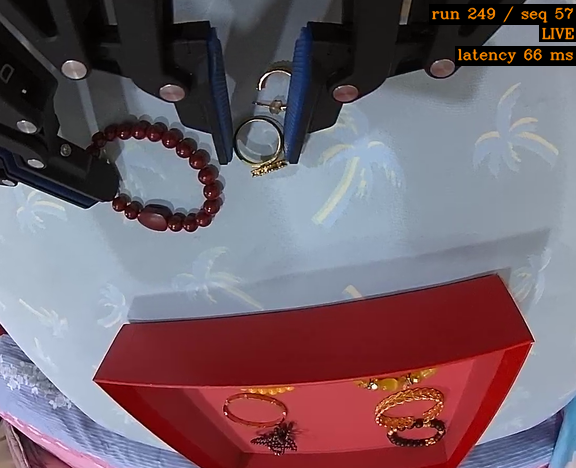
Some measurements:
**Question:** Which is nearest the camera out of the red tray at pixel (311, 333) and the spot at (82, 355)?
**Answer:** red tray at pixel (311, 333)

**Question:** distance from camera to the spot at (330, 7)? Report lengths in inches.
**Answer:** 3.9

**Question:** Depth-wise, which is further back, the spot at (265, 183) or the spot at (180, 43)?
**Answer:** spot at (265, 183)

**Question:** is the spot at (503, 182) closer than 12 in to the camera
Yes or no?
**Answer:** Yes.

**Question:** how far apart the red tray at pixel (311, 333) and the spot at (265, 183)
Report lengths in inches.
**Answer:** 3.0

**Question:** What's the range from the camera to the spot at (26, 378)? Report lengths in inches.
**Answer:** 17.0

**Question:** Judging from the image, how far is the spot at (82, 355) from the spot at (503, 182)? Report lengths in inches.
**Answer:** 13.5

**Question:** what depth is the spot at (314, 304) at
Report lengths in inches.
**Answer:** 6.8

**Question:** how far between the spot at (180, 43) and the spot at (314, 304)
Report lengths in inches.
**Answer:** 5.6

